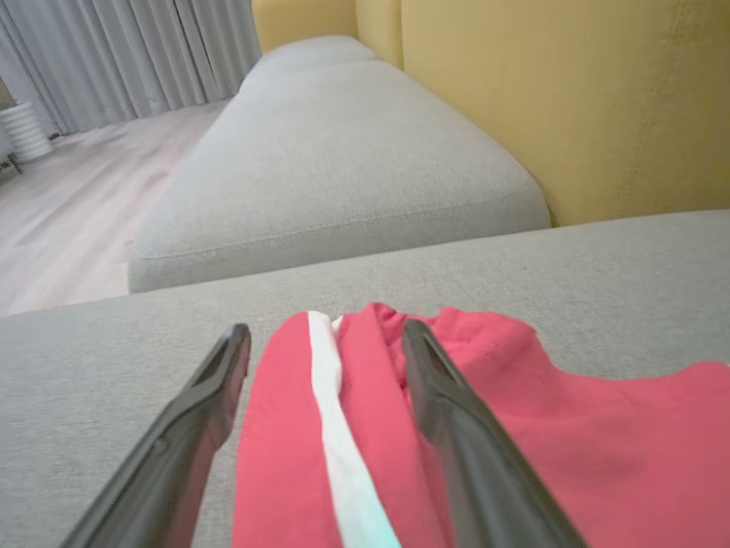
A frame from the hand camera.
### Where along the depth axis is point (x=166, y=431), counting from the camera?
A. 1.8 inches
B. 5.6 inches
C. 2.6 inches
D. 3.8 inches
C

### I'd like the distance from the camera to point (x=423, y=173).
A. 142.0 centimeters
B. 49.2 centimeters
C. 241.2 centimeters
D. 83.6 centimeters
B

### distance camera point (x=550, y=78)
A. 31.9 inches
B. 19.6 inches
B

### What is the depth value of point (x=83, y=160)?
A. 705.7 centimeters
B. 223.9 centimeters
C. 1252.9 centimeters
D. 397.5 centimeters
B

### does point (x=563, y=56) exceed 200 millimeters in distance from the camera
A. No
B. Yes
B

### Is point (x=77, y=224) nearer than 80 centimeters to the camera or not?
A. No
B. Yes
A

